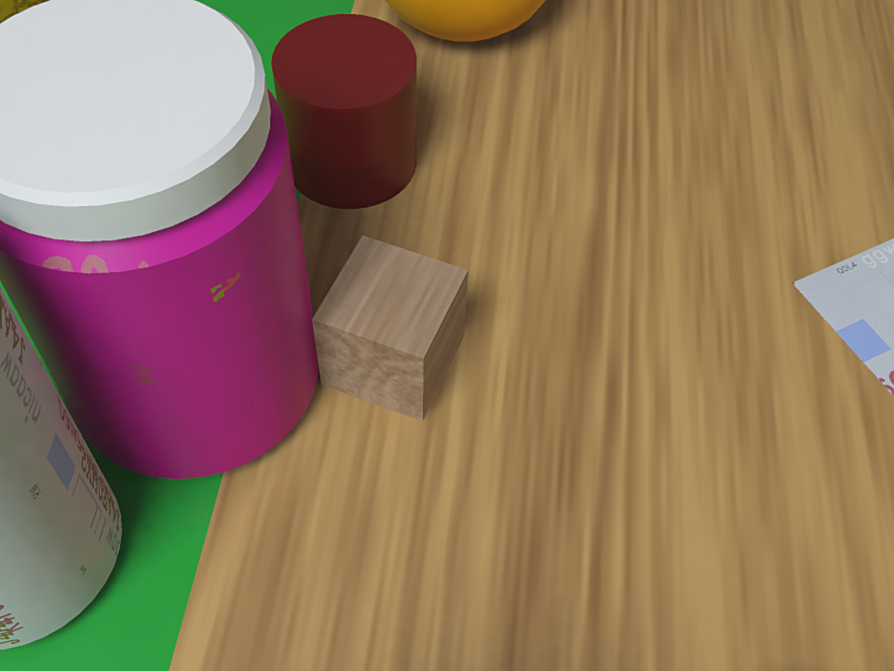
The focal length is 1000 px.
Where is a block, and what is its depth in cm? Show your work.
Location: (391, 326)
Edge pixels: (362, 398), (415, 253)
Apparent span = √((415 − 362)² + (398 − 253)²) = 154 px
True span ≈ 5.0 cm
Depth = focal length × true span / apparent span = 1000 × 5.0 / 154 = 32.5 cm
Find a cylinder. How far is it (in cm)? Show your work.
Location: (348, 108)
Edge pixels: (343, 14), (343, 208)
Apparent span = 208 − 14 = 194 px
True span ≈ 6.9 cm
Depth = focal length × true span / apparent span = 1000 × 6.9 / 194 = 35.6 cm
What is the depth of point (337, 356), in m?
0.31
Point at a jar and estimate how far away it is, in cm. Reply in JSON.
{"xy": [155, 231], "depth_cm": 22.1}
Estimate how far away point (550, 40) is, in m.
0.43
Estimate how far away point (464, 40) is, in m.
0.41
